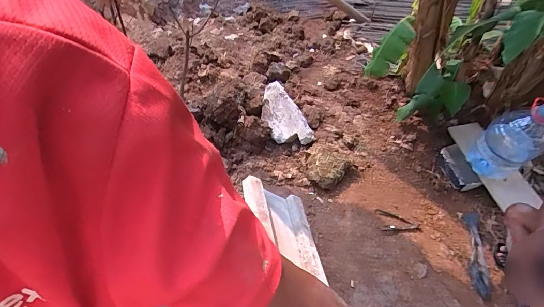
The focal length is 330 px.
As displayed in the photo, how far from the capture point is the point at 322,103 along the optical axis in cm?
205.2

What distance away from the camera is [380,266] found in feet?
4.578

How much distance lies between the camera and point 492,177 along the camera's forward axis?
1774 mm

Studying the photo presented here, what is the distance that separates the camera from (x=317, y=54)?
255.9 cm

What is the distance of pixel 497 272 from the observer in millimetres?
1515

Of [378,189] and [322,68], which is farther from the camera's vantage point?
[322,68]

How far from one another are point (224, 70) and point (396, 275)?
1.525 m

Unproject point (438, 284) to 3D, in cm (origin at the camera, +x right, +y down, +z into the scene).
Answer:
(69.1, 54.3, 137.5)

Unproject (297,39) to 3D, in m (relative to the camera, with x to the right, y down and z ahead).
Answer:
(0.209, -0.929, 2.710)

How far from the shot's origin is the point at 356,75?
7.297ft

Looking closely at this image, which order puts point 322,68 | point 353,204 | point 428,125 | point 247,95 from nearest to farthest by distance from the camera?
point 353,204
point 247,95
point 428,125
point 322,68

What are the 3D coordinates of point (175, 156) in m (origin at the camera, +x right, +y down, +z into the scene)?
(-0.056, 0.002, 0.191)

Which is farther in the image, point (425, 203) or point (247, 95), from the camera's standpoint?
point (247, 95)

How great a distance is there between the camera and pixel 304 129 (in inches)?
69.89

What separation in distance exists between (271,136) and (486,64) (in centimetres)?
166.6

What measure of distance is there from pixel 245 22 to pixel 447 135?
174.2 centimetres

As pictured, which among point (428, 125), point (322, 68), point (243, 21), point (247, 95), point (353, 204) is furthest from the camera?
point (243, 21)

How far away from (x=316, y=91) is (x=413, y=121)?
2.028ft

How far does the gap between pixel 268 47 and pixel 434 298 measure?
1.946m

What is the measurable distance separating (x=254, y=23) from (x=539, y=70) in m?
1.893

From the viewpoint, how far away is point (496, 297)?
4.708 feet

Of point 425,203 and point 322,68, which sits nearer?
point 425,203

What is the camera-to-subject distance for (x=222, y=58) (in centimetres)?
231.1
